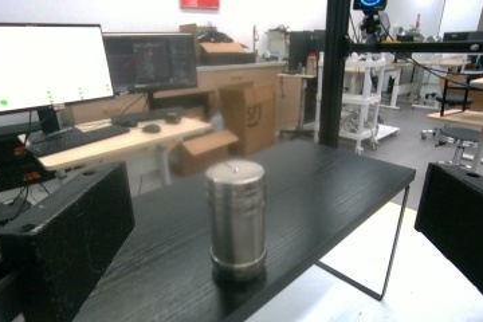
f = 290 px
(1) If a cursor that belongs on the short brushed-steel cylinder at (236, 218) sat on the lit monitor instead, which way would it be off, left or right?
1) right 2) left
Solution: 2) left
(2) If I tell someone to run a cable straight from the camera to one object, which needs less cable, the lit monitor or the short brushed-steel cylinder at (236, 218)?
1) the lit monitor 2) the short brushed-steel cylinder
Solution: 2) the short brushed-steel cylinder
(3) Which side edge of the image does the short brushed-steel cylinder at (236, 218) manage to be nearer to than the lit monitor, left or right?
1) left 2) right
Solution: 2) right
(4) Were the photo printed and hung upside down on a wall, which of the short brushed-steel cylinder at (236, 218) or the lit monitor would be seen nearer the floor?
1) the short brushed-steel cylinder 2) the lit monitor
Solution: 2) the lit monitor
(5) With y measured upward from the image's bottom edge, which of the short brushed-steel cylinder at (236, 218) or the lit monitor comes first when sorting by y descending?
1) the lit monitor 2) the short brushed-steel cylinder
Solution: 1) the lit monitor
